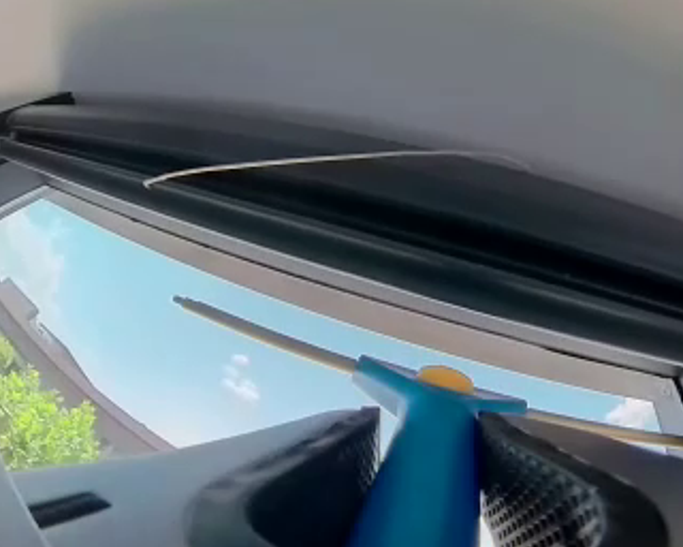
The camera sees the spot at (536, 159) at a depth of 19.8 centimeters.
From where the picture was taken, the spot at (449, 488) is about 8.1 centimeters away.
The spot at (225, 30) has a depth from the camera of 25.5 centimeters.
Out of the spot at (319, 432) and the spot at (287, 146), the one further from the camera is the spot at (287, 146).
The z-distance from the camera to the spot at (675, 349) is 9.5 centimeters.
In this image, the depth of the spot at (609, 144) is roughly 16.5 centimeters.
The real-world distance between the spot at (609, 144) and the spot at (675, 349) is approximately 15.5 centimeters.
